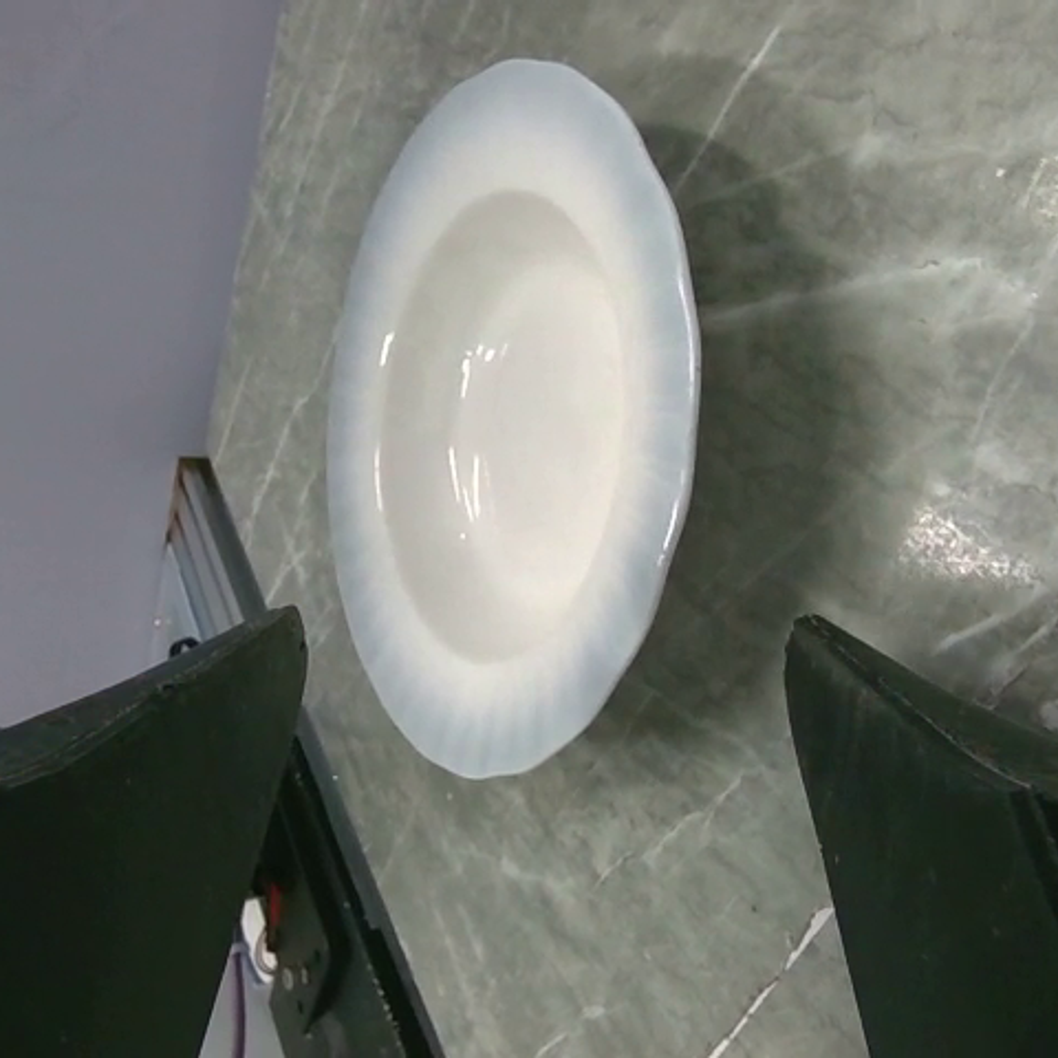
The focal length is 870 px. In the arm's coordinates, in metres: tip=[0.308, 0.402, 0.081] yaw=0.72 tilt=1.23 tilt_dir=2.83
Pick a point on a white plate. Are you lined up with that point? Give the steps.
White plate: pixel (516, 373)
Where the gripper would land if lowered straight down: (661, 627)
Gap right in the image ≈ -0.092 m
Gap up in the image ≈ 0.071 m
Image right, in the arm's axes = (cos(yaw), sin(yaw)) = (cos(0.72), sin(0.72)) = (0.752, 0.659)
Image up, in the arm's axes = (-sin(yaw), cos(yaw)) = (-0.659, 0.752)
Move = gap right × image right + gap up × image up = -0.092 × (0.752, 0.659) + 0.071 × (-0.659, 0.752) = (-0.116, -0.007) m
Goal = tip + move = (0.308, 0.402) + (-0.116, -0.007) = (0.192, 0.395) m
Distance to move = √((-0.116)² + (-0.007)²) = 0.116 m
Lined up (within 0.02 m)? 0.116 ≥ 0.02, so no
